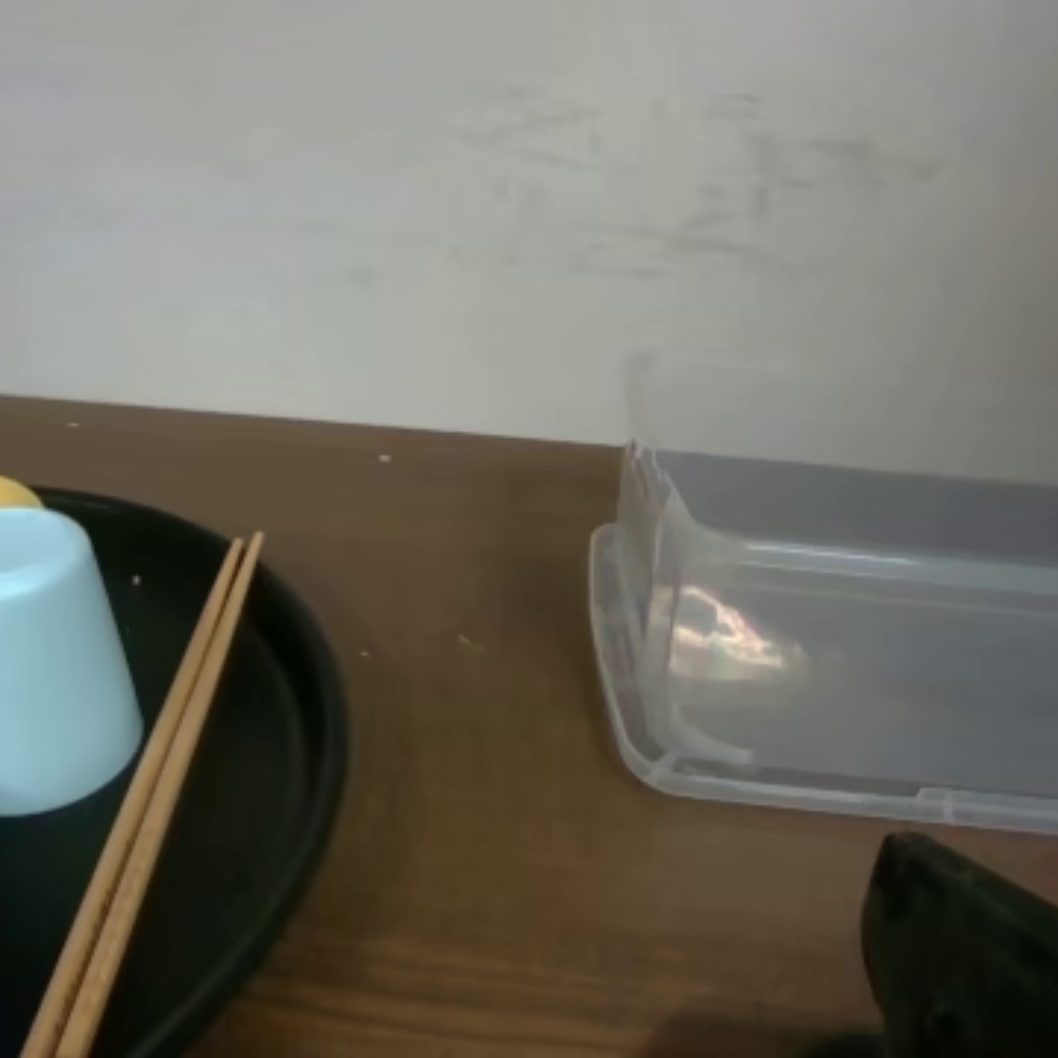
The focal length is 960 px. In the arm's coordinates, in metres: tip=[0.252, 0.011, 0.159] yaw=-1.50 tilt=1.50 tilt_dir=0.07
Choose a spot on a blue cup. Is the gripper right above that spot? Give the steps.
Blue cup: pixel (24, 662)
Where the gripper would land: below the image
Error right in the image ≈ -0.115 m
Error up in the image ≈ 0.173 m
Image right, in the arm's axes = (cos(yaw), sin(yaw)) = (cos(-1.50), sin(-1.50)) = (0.071, -0.997)
Image up, in the arm's axes = (-sin(yaw), cos(yaw)) = (0.997, 0.071)
Move = error right * image right + error up * image up = -0.115 * (0.071, -0.997) + 0.173 * (0.997, 0.071) = (0.164, 0.127) m
Target = tip + move = (0.252, 0.011) + (0.164, 0.127) = (0.416, 0.138) m
Distance to move = sqrt(0.164^2 + 0.127^2) = 0.207 m
Lined up (within 0.02 m)? 0.207 >= 0.02, so no
